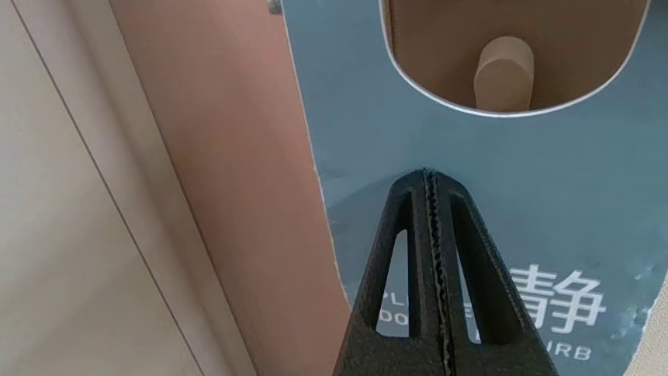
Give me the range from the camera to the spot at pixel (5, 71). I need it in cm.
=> 45.2 cm.
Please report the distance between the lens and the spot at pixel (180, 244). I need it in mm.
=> 630 mm.
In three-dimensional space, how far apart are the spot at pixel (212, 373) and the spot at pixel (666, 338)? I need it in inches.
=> 24.5 in.
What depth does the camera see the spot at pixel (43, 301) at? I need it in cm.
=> 49.0 cm.
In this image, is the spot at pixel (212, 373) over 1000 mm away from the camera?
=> No.
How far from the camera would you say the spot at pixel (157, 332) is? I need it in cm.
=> 61.2 cm.
